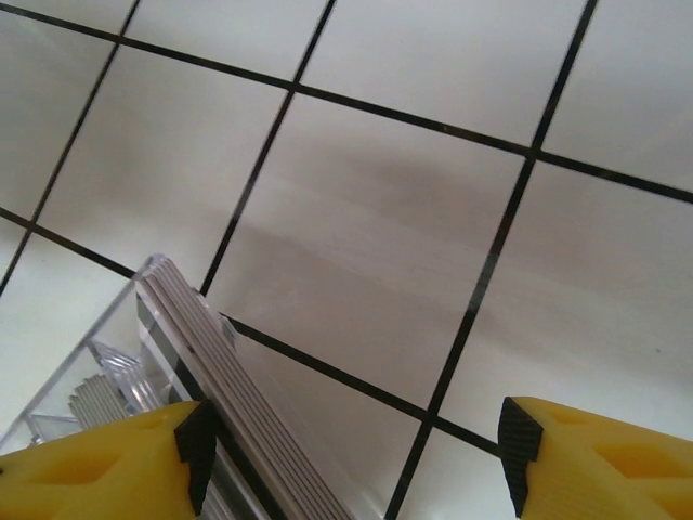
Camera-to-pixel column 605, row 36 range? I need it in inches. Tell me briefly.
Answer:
The depth is 6.0 in.
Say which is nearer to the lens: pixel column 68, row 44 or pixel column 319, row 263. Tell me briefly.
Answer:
Closer: pixel column 319, row 263
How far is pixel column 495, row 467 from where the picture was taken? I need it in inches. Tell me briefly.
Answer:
Looks like 5.5 in.
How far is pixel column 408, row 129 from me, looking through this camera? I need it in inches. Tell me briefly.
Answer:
Its depth is about 6.5 in.
